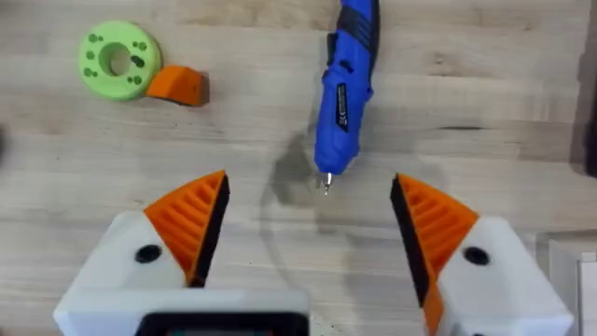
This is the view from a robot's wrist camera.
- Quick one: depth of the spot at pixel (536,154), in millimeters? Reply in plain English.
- The distance between the lens and the spot at pixel (536,154) is 390 millimeters.
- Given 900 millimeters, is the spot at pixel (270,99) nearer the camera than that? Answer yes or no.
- yes
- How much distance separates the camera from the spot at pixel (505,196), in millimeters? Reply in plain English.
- Along the camera's viewing axis, the spot at pixel (505,196) is 393 millimeters out.
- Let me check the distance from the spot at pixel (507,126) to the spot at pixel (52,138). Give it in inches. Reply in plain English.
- The spot at pixel (52,138) lies at a distance from the spot at pixel (507,126) of about 21.1 inches.
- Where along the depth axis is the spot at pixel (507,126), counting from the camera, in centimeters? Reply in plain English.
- The camera is separated from the spot at pixel (507,126) by 38.9 centimeters.
